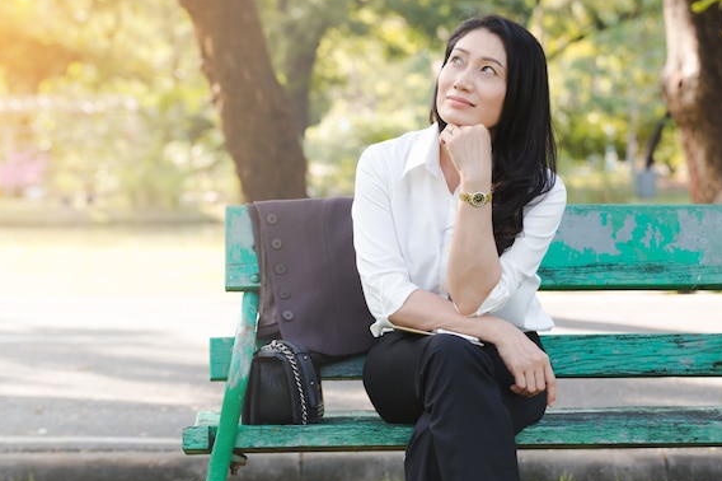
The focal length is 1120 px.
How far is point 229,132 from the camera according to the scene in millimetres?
10664

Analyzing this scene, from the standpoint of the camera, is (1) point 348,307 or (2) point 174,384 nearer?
(1) point 348,307

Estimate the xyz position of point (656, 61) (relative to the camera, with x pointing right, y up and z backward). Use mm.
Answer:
(7083, 4281, -26971)

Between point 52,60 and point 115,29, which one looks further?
point 52,60

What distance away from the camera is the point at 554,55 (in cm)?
3055

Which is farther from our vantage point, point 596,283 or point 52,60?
point 52,60

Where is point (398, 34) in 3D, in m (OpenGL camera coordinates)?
(0.99, 5.44, -29.78)

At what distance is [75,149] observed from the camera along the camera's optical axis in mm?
23681

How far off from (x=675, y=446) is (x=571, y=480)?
1081 mm

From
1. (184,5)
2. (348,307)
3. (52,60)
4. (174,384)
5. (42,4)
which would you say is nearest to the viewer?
(348,307)

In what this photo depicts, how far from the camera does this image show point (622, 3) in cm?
3014

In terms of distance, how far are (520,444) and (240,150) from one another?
780 centimetres

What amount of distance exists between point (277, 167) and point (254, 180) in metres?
0.25

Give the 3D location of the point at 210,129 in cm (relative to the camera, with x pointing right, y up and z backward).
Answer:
(-355, 262, -2644)

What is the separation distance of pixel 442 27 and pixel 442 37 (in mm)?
941

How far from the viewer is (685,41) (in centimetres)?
1025

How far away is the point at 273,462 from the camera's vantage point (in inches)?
172

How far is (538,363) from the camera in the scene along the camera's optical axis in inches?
129

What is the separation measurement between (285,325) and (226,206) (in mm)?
436

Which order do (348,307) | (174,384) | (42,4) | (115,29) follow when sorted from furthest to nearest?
1. (42,4)
2. (115,29)
3. (174,384)
4. (348,307)

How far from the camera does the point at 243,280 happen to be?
3672 millimetres

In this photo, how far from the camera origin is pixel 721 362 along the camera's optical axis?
3767 millimetres

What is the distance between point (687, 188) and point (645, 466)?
3626cm
